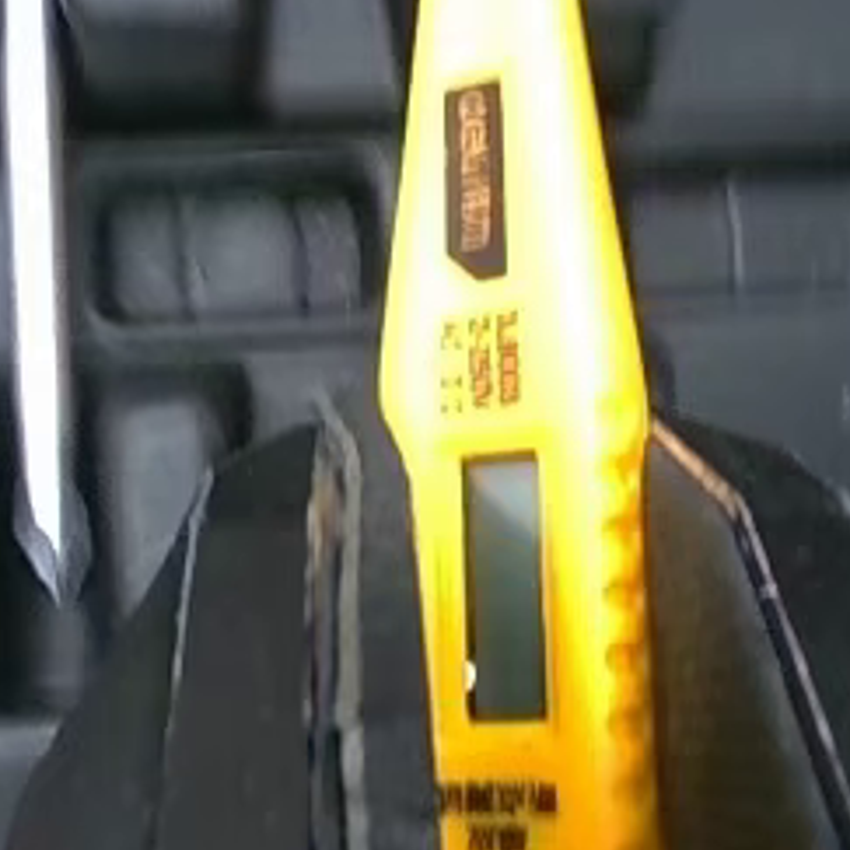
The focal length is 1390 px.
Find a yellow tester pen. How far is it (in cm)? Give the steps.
Location: (487, 180)
Opposite edges: (392, 433), (650, 413)
Apparent span = √((650 − 392)² + (433 − 413)²) = 259 px
True span ≈ 1.8 cm
Distance = focal length × true span ÷ apparent span = 1390 × 1.8 ÷ 259 = 9.7 cm
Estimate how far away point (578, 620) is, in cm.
8.8
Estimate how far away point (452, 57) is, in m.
0.10
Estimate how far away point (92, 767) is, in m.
0.06
